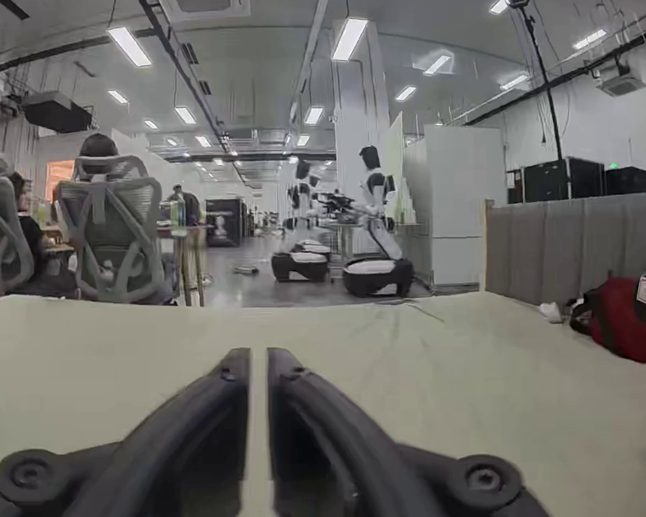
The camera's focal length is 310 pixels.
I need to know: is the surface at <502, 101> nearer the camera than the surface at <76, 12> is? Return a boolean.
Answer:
false
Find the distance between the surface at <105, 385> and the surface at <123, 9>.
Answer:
20.3 feet
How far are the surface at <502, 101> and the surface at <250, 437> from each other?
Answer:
29.4 feet
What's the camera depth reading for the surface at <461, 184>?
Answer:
10.4 feet
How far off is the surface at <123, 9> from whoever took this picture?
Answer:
11.3 feet
